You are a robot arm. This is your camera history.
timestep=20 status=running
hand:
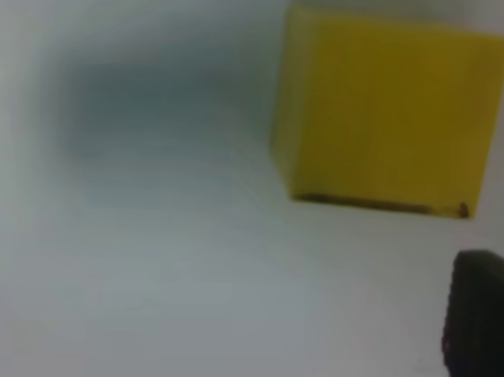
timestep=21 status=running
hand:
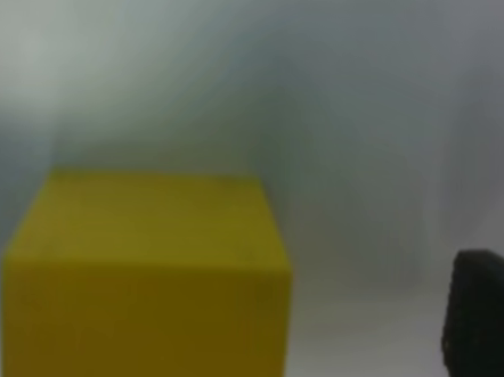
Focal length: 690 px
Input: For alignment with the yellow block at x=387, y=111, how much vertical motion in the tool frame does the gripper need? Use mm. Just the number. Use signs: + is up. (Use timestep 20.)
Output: +21
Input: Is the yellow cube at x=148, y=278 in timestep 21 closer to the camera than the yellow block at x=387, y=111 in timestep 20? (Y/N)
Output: Y.
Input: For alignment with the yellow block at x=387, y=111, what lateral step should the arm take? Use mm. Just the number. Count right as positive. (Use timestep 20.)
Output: +44
